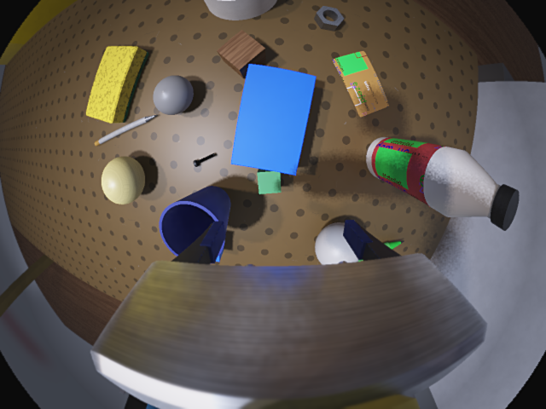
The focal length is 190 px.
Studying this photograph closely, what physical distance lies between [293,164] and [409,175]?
0.118 metres

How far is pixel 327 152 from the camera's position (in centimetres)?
23.5

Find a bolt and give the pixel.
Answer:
(203, 159)

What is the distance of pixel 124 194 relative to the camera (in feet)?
0.629

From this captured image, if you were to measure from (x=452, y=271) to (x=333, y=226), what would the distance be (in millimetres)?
429

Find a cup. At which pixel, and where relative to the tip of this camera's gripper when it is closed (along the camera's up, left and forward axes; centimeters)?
(194, 218), offset (-0.1, 11.2, 10.9)

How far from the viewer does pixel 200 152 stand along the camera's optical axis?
0.763 ft

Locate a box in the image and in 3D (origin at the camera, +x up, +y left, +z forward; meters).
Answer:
(272, 118), at (0.086, 0.000, 0.180)

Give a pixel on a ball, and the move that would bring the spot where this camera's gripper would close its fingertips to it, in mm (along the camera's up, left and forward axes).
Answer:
(333,245), offset (-33, -65, 90)

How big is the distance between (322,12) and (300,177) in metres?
0.230

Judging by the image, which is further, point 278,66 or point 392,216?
point 392,216

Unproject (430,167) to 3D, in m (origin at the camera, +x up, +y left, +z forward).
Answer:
(0.031, -0.131, 0.121)

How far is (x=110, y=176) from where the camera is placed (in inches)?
6.93

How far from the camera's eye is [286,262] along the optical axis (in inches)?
11.65

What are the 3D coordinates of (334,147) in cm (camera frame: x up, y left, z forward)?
(7.3, -8.0, 23.3)

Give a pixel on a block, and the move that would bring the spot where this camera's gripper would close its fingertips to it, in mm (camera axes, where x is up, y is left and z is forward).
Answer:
(242, 53), offset (177, 41, 28)

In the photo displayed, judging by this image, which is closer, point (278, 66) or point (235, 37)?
point (235, 37)

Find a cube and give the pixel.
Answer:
[269,181]

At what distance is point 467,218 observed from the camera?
0.310 meters

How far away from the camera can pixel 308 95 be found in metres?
0.171

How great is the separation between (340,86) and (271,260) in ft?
0.887

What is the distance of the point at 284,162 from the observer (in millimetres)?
197

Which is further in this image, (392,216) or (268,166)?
(392,216)
